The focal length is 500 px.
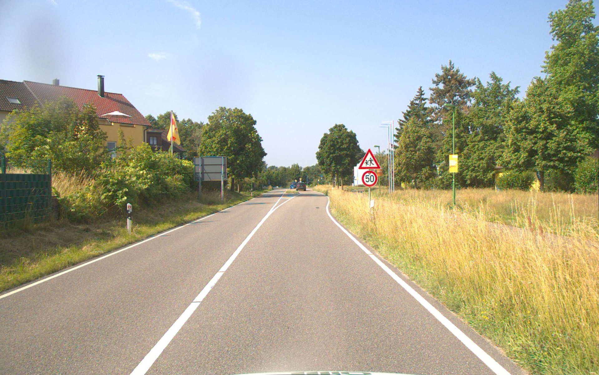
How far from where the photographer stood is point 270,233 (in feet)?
51.1

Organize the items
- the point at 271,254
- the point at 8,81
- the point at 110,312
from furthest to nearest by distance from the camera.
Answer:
the point at 8,81 > the point at 271,254 > the point at 110,312

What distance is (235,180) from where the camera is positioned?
7023 centimetres

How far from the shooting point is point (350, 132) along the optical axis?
79.4 metres

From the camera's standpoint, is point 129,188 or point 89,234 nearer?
point 89,234

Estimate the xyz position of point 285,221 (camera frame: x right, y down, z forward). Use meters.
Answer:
(-0.76, 1.42, 20.51)

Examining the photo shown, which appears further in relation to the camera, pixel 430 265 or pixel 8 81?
pixel 8 81

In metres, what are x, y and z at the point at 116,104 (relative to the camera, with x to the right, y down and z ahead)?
(-21.24, -8.58, 56.80)

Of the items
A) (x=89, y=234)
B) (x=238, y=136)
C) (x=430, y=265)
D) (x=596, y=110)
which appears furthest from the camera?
(x=238, y=136)

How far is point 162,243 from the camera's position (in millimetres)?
13616

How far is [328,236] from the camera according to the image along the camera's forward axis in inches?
586

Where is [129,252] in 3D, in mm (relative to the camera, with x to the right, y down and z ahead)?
(-4196, 1550, 12066)

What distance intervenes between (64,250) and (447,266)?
9.05 metres

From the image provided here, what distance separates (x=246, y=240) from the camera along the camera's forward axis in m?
13.6

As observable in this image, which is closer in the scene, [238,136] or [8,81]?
[8,81]

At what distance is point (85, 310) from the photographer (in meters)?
6.29

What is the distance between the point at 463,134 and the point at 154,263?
48010 mm

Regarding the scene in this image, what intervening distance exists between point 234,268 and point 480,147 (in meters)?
46.0

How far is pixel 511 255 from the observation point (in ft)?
21.2

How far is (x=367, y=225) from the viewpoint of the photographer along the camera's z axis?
561 inches

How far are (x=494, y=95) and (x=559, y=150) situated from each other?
2119cm

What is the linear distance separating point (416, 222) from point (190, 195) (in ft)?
92.7

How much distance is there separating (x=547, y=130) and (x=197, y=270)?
29614 millimetres
